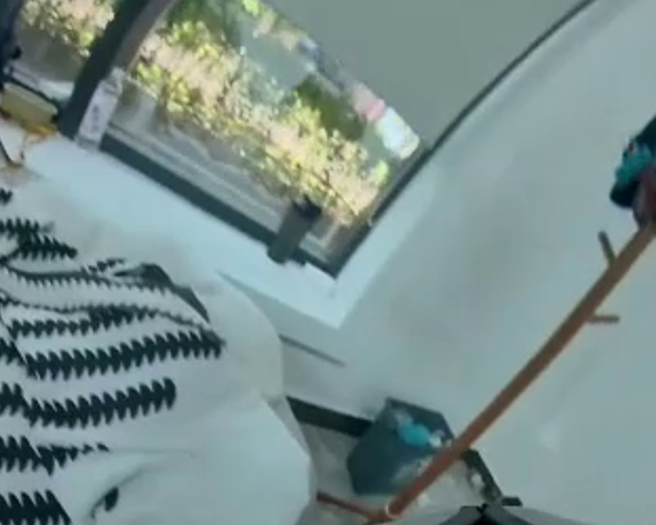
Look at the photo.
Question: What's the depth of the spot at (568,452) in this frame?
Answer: It's about 33.2 in away.

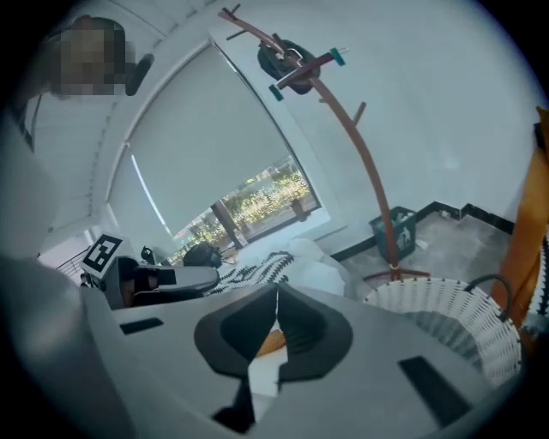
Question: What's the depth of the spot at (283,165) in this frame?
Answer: It's about 41.9 in away.

